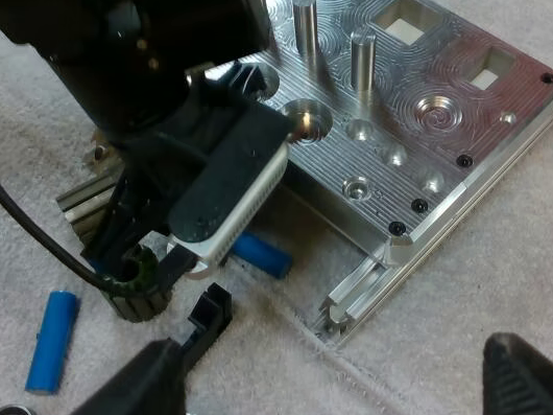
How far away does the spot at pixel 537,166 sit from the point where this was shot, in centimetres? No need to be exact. 47 cm.
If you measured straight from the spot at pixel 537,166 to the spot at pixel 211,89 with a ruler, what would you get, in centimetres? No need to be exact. 27 cm.
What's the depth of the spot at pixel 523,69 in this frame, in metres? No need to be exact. 0.44 m.
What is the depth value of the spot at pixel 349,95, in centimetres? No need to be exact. 44 cm.
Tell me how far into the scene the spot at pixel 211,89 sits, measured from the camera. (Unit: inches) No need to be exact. 13 in.
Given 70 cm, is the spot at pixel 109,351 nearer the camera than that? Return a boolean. True
